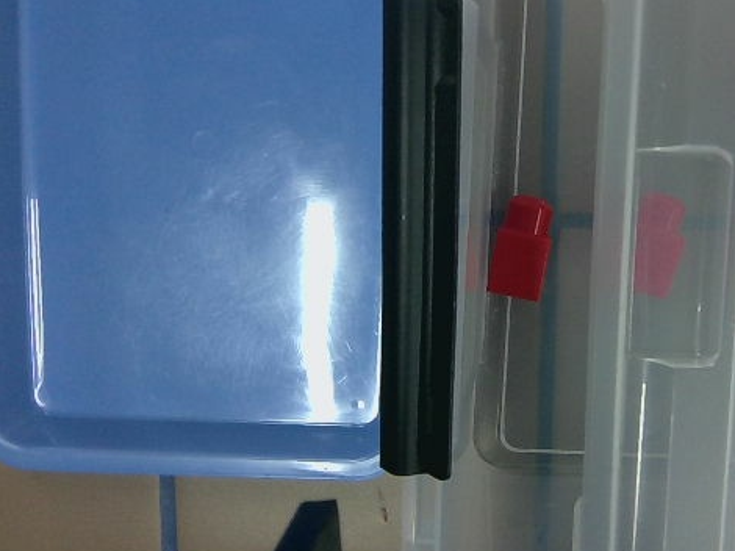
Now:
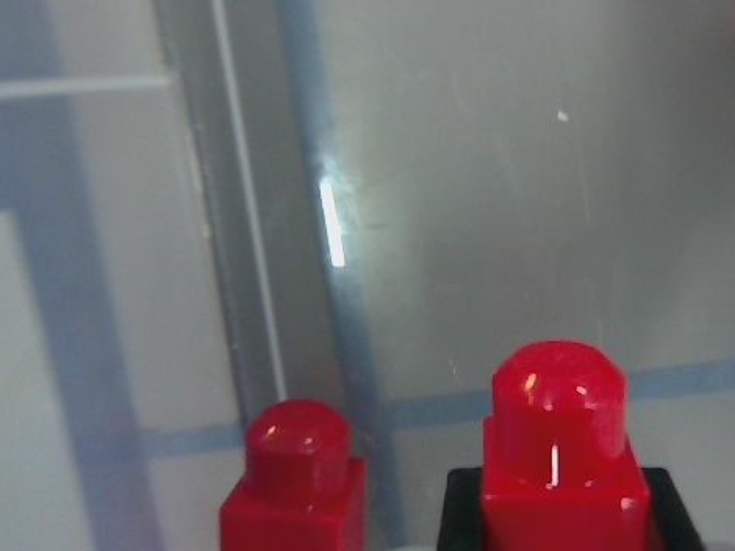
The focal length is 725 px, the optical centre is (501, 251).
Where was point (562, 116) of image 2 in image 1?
[663, 87]
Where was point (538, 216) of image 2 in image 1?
[646, 132]
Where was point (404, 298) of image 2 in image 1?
[578, 161]
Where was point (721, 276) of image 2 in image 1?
[726, 173]
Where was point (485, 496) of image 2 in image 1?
moved
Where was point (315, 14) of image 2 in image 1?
[564, 27]
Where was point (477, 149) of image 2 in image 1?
[623, 97]
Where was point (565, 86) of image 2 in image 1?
[666, 74]
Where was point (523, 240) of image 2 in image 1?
[637, 142]
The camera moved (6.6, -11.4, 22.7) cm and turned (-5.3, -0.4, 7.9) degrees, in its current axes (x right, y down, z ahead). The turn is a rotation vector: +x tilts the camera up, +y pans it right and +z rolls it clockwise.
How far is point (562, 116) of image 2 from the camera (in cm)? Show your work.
In image 1: (663, 87)
Lens distortion: small
With the camera's turn undone = (663, 87) rotated by (5.3, 0.4, -7.9) degrees = (643, -7)
Parallax in y = -7 - 116 = -123 px
Pixels from centre = -7 - 251 = -258 px
Depth = (focal length * move down - pixels from centre * move ahead) / parallax = (725 * (-11.4) - (-258) * 22.7) / (-123) = (-8265 - (-5856.6)) / (-123) = -2408.4 / (-123) = 19.6 cm
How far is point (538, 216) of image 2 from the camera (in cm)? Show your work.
In image 1: (646, 132)
Lens distortion: small
With the camera's turn undone = (646, 132) rotated by (5.3, 0.4, -7.9) degrees = (632, 42)
Parallax in y = 42 - 216 = -174 px
Pixels from centre = 42 - 251 = -209 px
Depth = (focal length * move down - pixels from centre * move ahead) / parallax = (725 * (-11.4) - (-209) * 22.7) / (-174) = (-8265 - (-4744.3)) / (-174) = -3520.7 / (-174) = 20.2 cm
